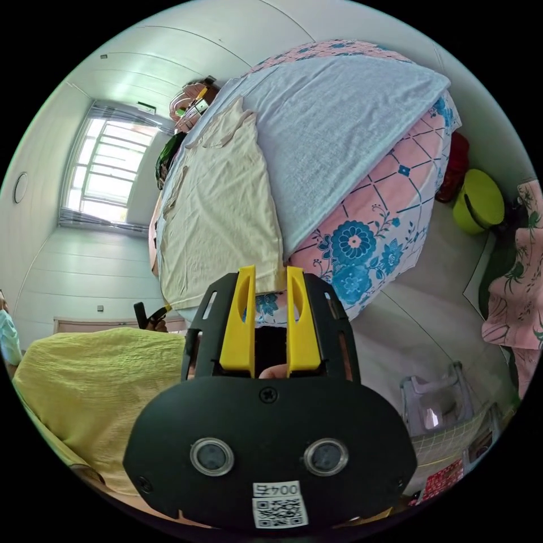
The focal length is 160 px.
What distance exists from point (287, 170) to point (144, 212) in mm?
4941

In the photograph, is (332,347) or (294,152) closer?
(332,347)

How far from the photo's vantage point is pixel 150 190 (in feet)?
9.76

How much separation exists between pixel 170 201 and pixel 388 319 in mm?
1670

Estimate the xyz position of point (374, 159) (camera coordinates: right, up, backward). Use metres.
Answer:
(0.152, 0.171, -0.165)

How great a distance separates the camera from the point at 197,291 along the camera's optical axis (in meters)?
0.45

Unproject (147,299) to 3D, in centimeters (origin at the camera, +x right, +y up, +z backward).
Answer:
(-264.4, -50.8, -272.7)

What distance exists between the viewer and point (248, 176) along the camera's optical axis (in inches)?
12.65

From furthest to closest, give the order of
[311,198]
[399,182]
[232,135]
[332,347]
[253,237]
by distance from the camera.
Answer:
1. [232,135]
2. [253,237]
3. [311,198]
4. [399,182]
5. [332,347]

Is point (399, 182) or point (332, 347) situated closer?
point (332, 347)

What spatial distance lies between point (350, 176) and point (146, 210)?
16.501 ft

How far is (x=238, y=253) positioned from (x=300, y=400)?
1.005 ft

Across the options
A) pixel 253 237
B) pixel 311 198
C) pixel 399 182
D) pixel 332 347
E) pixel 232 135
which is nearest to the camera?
pixel 332 347

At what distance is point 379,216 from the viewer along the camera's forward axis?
0.18 m

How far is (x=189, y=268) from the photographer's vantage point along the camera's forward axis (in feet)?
1.61

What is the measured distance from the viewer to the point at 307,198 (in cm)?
23.9

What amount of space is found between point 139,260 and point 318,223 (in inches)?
178.36

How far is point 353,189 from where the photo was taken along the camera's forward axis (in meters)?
0.20

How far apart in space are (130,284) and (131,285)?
0.03 m

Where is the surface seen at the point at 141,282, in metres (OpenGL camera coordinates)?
(-2.947, -0.155, -2.848)

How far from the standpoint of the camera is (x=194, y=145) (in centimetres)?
66.8

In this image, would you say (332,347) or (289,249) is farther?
(289,249)

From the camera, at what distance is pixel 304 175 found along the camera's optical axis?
243 millimetres
